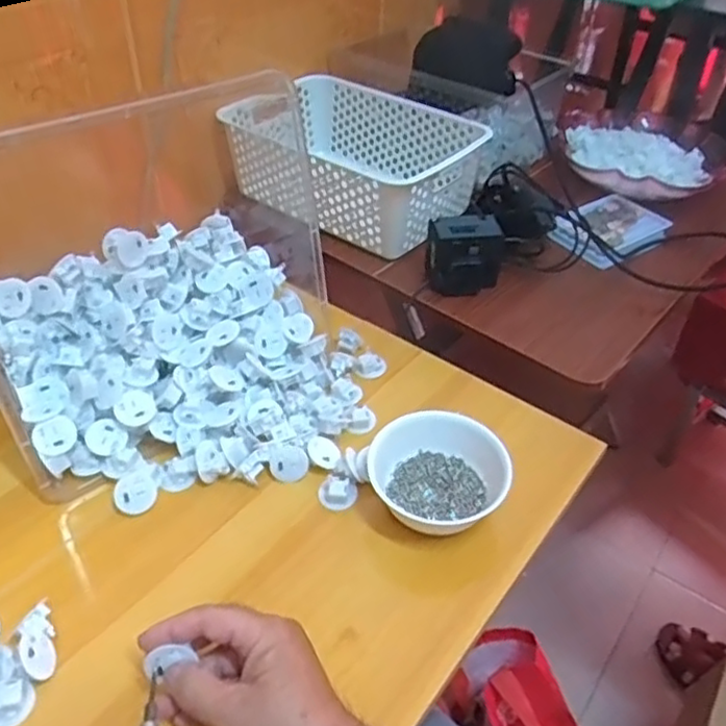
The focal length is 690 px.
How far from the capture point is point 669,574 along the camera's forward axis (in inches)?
42.82

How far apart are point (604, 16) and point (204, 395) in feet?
7.529

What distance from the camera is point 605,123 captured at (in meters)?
1.022

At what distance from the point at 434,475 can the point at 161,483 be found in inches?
9.20

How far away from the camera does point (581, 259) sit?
2.621 feet

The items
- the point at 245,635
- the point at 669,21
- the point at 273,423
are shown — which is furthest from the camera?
the point at 669,21

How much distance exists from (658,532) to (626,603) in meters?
0.133

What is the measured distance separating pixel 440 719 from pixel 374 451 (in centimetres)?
20.1

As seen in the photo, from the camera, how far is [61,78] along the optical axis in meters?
0.691

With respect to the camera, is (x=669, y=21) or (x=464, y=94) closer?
(x=464, y=94)

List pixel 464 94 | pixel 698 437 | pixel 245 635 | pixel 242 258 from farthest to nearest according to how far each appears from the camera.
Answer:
pixel 698 437 > pixel 464 94 > pixel 242 258 > pixel 245 635

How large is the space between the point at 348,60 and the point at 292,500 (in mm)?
670

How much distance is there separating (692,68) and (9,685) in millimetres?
1135

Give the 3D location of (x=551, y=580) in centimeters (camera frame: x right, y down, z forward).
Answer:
(31.1, 35.8, 113.5)

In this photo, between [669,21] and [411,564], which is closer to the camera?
[411,564]

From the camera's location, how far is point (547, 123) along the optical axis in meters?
0.983

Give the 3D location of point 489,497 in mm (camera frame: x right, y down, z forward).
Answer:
(106, 113, 578)

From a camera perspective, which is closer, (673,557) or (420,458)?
(420,458)

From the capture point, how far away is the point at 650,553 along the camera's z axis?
1.114 meters

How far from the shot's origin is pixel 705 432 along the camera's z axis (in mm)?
1262

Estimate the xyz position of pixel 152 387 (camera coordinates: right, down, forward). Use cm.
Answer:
(-18.8, 2.2, 62.5)

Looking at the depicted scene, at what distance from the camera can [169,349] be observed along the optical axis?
641 millimetres

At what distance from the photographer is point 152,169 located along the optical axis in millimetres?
822
